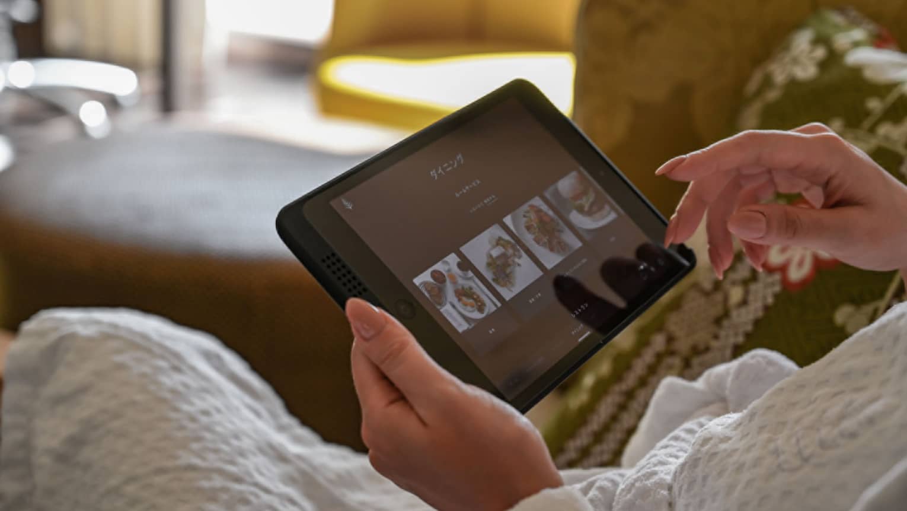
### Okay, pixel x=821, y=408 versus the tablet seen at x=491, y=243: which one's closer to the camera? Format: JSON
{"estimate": "pixel x=821, y=408"}

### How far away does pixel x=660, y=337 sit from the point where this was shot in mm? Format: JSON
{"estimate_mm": 817}

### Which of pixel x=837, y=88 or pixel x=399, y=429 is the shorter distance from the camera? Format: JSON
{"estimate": "pixel x=399, y=429"}

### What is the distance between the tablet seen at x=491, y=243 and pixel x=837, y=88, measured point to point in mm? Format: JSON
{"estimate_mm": 249}

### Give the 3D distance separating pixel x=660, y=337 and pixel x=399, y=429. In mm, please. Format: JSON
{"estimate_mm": 296}

